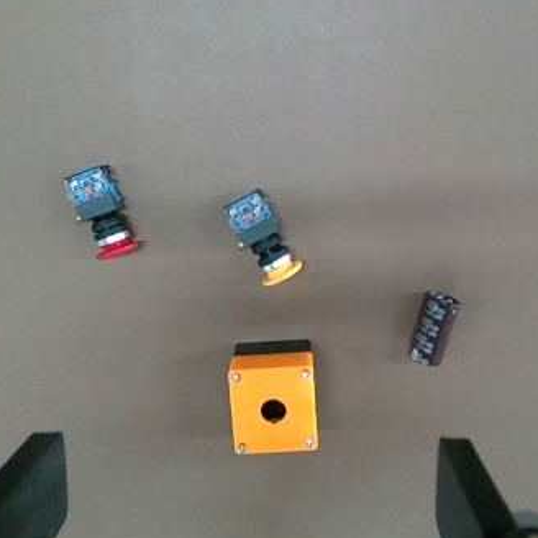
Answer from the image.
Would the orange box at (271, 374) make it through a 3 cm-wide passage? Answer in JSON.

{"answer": false}

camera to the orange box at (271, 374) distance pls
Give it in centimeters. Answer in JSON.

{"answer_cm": 53.4}

